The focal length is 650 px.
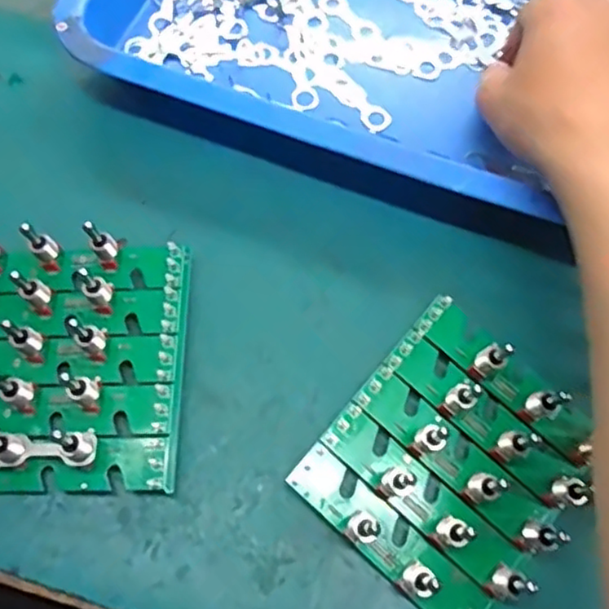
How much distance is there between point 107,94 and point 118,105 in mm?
11

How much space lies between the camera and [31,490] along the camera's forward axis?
31.3 cm

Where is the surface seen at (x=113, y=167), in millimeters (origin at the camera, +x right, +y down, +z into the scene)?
(-119, -86, 398)

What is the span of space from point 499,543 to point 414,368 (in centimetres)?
8.9

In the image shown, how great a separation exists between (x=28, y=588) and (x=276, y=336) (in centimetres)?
16.6

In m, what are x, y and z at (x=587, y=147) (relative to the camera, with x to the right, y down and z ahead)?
(0.125, -0.070, 0.283)

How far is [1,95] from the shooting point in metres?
0.41

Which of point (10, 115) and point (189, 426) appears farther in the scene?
point (10, 115)

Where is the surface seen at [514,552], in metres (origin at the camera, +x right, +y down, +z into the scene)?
(0.098, 0.115, 0.311)

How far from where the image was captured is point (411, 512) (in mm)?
313

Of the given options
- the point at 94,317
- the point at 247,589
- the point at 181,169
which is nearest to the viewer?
the point at 247,589

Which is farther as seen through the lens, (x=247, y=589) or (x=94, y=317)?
(x=94, y=317)

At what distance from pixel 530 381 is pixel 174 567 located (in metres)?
0.20

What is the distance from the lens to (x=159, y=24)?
16.36 inches

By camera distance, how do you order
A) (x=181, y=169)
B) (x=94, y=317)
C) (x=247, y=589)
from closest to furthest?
(x=247, y=589) < (x=94, y=317) < (x=181, y=169)

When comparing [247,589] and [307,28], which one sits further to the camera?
[307,28]

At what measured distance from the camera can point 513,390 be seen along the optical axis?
0.33m

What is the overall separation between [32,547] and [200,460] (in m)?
0.09

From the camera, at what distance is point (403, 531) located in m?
0.31

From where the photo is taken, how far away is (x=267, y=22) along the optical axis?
0.42 metres

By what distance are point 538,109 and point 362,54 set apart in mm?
146

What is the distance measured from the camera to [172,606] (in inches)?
11.86

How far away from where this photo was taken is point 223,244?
37.7 centimetres
